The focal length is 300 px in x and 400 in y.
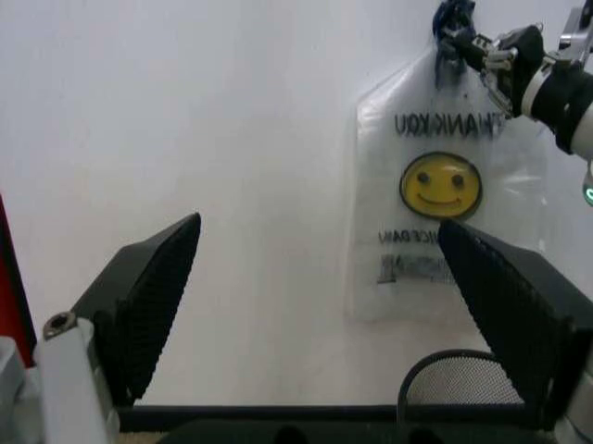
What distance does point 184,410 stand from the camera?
2.113ft

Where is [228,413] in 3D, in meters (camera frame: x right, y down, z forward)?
(-0.142, 0.305, 0.642)

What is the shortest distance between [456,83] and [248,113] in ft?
1.098

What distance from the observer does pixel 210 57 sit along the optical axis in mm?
486

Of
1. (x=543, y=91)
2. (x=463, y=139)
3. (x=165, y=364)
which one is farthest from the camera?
(x=165, y=364)

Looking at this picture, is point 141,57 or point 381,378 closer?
point 141,57

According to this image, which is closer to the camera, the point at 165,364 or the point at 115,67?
the point at 115,67

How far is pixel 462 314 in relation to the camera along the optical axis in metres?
0.549

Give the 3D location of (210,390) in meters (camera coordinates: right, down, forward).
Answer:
(-0.178, 0.265, 0.636)

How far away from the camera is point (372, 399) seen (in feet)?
2.102

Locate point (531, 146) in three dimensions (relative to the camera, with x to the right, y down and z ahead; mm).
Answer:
(364, -90, 457)

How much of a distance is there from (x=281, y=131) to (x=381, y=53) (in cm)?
18.8

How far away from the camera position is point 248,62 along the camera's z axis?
48.8 cm

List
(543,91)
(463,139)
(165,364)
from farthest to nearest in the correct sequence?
1. (165,364)
2. (463,139)
3. (543,91)

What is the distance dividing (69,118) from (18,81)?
8.6 cm

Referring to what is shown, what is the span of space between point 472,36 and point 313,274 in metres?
0.381

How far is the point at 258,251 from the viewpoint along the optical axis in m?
0.564

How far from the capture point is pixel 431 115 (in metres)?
0.496

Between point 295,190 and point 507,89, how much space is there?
0.322 meters

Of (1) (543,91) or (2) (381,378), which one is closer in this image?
(1) (543,91)

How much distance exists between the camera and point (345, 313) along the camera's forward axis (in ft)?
1.889

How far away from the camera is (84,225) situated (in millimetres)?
553

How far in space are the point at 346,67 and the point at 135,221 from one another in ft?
1.401
